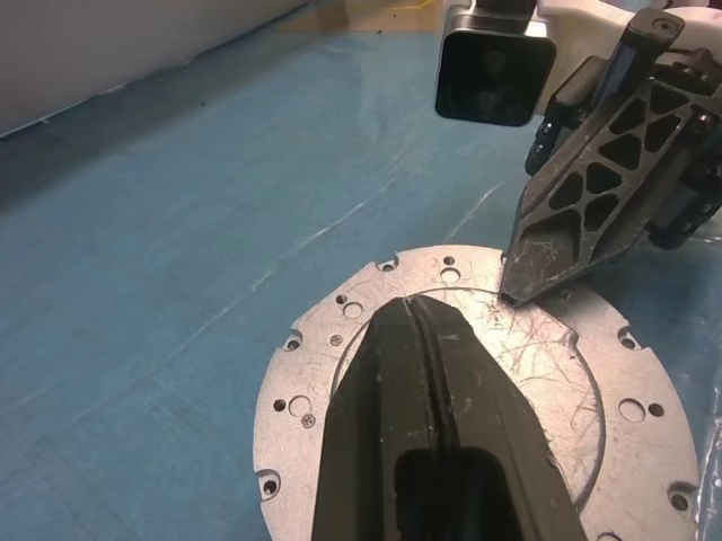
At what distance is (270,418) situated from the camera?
0.11 meters

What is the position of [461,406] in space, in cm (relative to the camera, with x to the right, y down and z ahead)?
(1.4, 1.9, 6.4)

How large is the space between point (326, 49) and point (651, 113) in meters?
0.44

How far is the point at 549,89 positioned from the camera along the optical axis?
165mm

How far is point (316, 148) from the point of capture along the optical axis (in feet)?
1.01

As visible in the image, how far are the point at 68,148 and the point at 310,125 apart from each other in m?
0.23

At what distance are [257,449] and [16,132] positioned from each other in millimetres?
532

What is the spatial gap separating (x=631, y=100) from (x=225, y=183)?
23.8cm

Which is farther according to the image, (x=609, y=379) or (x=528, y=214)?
(x=528, y=214)

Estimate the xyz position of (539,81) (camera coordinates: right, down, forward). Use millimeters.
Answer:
(62, -69, 156)

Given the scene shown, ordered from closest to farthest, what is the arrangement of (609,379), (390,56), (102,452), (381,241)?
1. (609,379)
2. (102,452)
3. (381,241)
4. (390,56)

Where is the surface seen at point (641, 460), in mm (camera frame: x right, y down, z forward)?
(56, 37, 89)

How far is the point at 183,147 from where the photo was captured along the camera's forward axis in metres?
0.35

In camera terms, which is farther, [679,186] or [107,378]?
[107,378]

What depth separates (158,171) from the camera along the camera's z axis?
32.6 cm

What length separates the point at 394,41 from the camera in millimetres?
467

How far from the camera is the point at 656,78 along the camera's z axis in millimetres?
127

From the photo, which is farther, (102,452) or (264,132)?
(264,132)

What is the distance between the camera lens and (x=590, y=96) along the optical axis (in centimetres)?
14.3

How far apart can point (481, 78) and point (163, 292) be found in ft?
0.57

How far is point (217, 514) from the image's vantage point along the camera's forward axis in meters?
0.13

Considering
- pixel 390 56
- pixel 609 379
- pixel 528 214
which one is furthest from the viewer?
pixel 390 56

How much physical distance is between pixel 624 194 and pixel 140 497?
170mm
